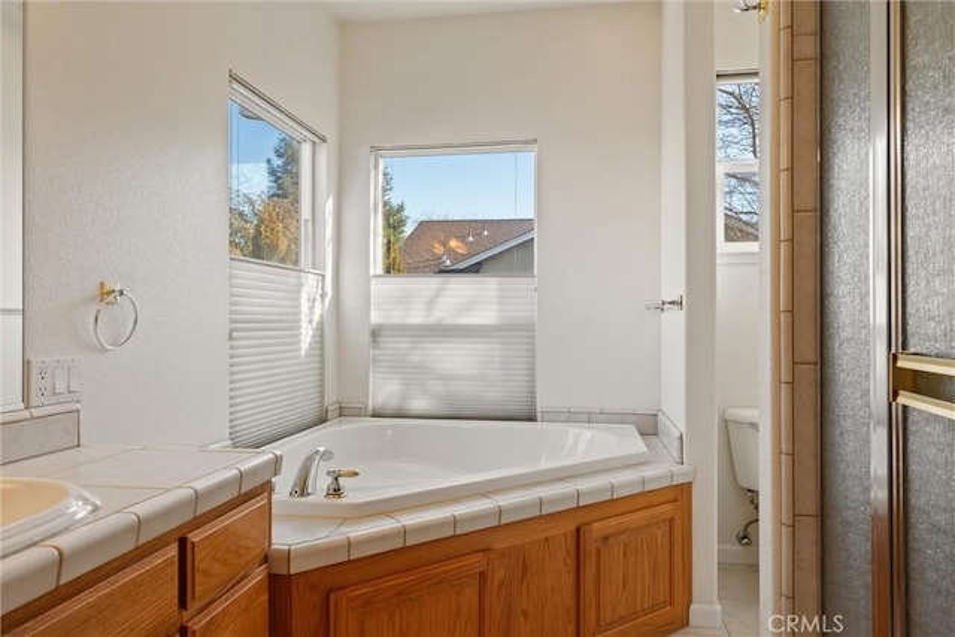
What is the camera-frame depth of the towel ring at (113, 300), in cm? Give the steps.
Opposite edges: (106, 282), (106, 351)
Physical size parallel to the image plane: about 19.5 cm
Apparent size = 351 - 282 = 69 px
Focal length: about 590 px
Depth = focal length * physical size / apparent size = 590 * 19.5 / 69 = 166.7 cm
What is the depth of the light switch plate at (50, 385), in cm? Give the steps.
Opposite edges: (25, 383), (81, 383)
Physical size parallel to the image plane: about 13.7 cm
Apparent size = 81 - 25 = 56 px
Depth = focal length * physical size / apparent size = 590 * 13.7 / 56 = 144.3 cm
